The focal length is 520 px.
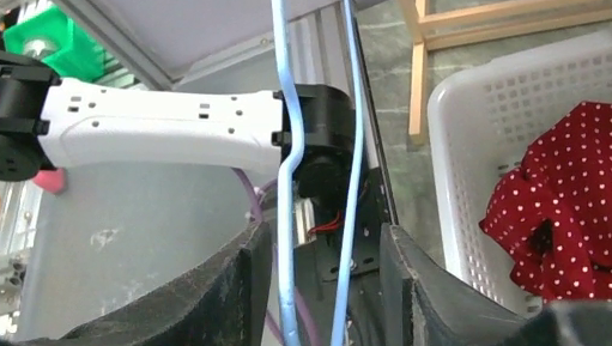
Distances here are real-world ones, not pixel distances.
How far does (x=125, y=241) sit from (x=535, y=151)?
0.501 metres

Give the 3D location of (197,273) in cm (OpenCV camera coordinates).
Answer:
(-2.1, 1.9, 10.1)

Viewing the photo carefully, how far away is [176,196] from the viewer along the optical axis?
26.52 inches

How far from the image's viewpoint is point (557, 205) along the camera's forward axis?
35.6 centimetres

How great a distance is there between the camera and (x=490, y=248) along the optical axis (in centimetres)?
44.0

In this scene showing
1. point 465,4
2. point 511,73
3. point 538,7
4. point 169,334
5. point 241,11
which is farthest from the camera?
point 241,11

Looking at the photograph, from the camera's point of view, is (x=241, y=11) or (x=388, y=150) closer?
(x=388, y=150)

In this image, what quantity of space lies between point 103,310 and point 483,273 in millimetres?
454

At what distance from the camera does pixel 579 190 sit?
1.265ft

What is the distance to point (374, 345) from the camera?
480mm

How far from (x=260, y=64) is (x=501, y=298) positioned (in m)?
0.468

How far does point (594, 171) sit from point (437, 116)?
13.4 centimetres

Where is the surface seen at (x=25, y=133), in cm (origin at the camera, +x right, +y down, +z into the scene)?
(-21.8, -3.1, 42.1)

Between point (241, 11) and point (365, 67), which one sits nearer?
point (365, 67)

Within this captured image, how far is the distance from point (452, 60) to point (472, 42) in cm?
3.3

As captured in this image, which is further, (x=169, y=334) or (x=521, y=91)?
(x=521, y=91)

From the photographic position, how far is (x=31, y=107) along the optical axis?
0.434 m

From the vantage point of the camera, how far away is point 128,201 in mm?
707

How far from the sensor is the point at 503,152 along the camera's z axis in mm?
502

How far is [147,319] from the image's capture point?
80mm

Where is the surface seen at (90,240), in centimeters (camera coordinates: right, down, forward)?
(-28.1, 8.8, 70.3)

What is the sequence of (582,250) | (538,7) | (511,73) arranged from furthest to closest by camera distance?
(538,7)
(511,73)
(582,250)

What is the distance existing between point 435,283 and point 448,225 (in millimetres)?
314
